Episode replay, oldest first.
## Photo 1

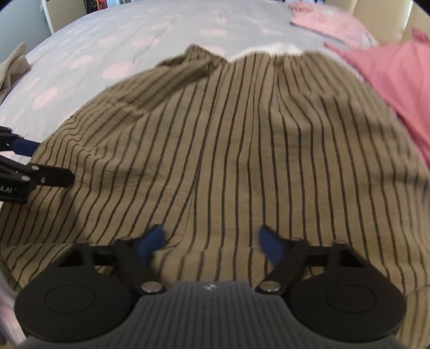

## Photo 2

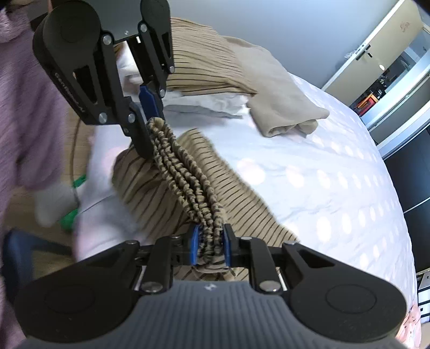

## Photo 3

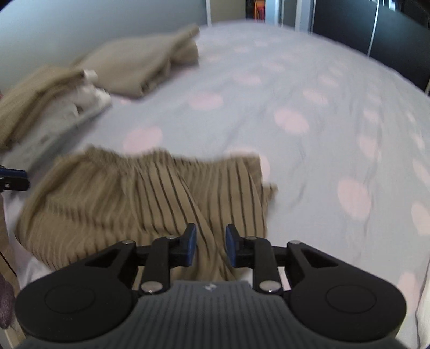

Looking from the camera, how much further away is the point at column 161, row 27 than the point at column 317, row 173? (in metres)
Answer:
about 1.163 m
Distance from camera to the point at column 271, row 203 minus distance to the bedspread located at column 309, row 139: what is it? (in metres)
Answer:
about -0.068 m
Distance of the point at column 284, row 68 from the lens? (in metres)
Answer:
about 0.504 m
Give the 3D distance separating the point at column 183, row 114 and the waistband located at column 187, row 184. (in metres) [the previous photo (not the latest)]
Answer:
about 0.379 m
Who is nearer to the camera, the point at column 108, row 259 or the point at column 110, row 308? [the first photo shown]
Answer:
the point at column 110, row 308
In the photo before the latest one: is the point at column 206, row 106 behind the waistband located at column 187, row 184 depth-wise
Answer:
yes
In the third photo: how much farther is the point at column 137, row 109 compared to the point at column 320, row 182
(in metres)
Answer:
about 0.126 m
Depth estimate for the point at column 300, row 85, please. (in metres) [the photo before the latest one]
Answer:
about 0.960 m
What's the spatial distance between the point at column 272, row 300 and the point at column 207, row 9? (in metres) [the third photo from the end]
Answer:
about 0.925 m
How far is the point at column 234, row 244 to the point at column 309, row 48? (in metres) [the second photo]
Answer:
about 2.166 m
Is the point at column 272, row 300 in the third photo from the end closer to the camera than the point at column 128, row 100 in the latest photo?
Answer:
yes
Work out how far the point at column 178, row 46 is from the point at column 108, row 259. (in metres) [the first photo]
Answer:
about 0.428 m
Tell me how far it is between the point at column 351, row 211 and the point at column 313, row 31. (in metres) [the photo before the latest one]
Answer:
about 1.763 m
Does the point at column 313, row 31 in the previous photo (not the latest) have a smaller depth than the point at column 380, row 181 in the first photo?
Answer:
no
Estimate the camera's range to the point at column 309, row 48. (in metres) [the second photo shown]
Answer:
about 1.499 m
